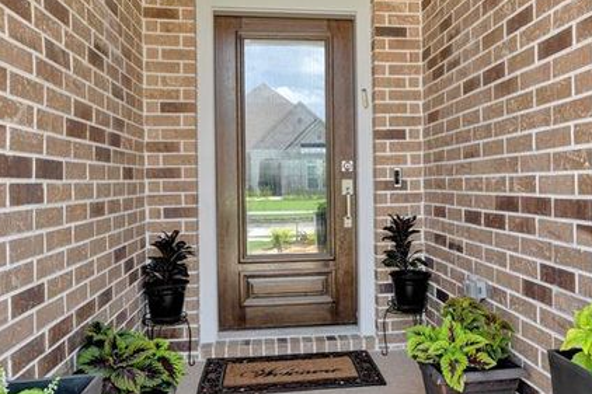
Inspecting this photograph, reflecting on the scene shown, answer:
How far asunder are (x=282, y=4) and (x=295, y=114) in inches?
26.2

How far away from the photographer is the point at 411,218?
341 centimetres

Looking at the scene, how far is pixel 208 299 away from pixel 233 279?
209mm

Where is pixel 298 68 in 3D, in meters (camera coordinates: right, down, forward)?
(0.02, -0.82, 3.50)

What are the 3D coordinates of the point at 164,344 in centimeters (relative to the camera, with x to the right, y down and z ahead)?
(-47, 54, 210)

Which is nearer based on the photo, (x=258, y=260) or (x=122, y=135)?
(x=122, y=135)

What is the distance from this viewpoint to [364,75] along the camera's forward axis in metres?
3.42

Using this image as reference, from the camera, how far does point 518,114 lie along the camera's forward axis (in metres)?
2.14

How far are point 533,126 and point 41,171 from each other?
173 centimetres

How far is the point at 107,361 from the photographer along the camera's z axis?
2.02m

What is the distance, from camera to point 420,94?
3.43 m

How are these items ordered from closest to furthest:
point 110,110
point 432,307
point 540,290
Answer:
point 540,290 → point 110,110 → point 432,307

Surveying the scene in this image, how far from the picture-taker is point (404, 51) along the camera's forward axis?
3.41 meters

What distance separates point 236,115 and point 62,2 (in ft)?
4.88

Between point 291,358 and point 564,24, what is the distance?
2.32 m

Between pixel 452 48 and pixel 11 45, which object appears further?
pixel 452 48

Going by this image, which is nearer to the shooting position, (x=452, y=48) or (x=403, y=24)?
(x=452, y=48)

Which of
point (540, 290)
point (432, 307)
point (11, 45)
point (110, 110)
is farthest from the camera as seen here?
point (432, 307)

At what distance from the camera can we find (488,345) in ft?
7.00

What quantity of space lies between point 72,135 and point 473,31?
1.84 m

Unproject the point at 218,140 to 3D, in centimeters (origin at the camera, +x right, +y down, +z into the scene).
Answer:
(-47, -35, 347)

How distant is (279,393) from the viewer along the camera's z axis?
276cm

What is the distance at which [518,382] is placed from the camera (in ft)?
6.83
